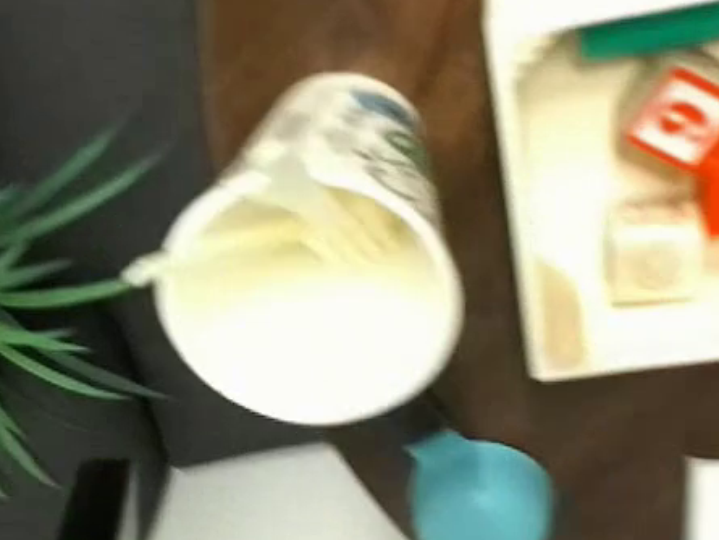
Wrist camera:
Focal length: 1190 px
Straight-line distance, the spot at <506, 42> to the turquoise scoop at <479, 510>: 217 mm.
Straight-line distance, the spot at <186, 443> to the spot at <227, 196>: 1074 mm.
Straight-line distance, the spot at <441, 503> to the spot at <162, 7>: 696 mm.
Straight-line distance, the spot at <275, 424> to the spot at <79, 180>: 404 mm.
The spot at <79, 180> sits 1097 mm from the camera.
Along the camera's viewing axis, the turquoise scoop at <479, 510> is 501 mm out.
